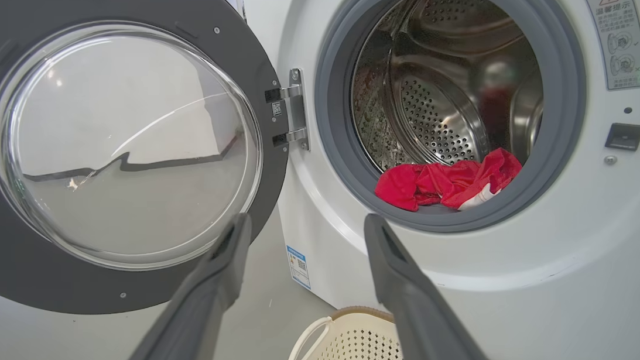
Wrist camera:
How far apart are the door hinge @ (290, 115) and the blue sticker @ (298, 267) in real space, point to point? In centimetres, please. Around 37.3 centimetres, point to point.
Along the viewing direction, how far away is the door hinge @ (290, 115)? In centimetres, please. It's 48.2 centimetres away.
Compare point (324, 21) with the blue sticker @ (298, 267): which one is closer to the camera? Point (324, 21) is the nearer one.
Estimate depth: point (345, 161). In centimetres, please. About 47.6 centimetres.
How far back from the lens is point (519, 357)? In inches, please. About 14.5 inches from the camera.
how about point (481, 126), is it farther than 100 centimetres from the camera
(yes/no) no
